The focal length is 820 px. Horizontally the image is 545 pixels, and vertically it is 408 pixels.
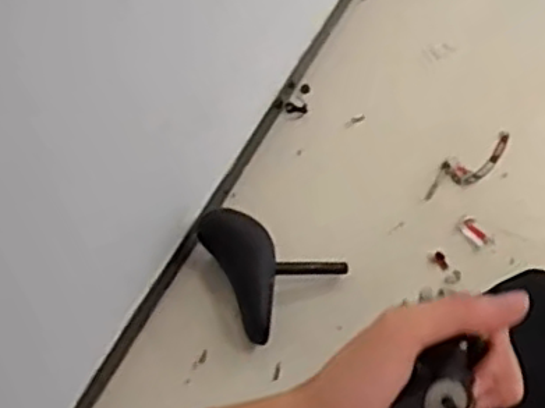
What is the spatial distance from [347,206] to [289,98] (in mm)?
255

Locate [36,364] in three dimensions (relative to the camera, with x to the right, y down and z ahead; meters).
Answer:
(-0.333, 0.228, 1.170)

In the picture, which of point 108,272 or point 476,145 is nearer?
point 108,272

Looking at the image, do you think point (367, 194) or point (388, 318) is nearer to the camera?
point (388, 318)

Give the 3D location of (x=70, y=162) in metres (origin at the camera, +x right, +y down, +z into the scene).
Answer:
(-0.258, -0.053, 1.073)

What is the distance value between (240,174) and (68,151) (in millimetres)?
421

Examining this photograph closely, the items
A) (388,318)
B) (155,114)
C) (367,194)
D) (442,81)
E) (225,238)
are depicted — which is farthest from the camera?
(442,81)

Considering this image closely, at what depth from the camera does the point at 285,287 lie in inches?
50.94

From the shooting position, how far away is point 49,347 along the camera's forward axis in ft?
3.83

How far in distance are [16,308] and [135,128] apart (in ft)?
0.97

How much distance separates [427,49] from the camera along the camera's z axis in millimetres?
1705

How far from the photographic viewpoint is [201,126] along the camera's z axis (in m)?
1.25

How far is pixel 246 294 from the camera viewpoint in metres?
1.30

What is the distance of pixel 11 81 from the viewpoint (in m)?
0.96

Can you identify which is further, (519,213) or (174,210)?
(519,213)

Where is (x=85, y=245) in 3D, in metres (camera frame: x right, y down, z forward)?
(-0.256, 0.058, 1.144)

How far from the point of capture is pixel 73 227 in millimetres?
1126

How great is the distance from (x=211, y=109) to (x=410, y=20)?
0.66 m

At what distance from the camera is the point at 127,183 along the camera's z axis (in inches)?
45.20

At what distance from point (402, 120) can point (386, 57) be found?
179 millimetres

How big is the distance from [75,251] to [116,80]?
24.5 cm

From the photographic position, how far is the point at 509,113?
5.258ft

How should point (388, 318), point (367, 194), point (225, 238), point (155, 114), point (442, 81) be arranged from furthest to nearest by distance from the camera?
point (442, 81) → point (367, 194) → point (225, 238) → point (155, 114) → point (388, 318)
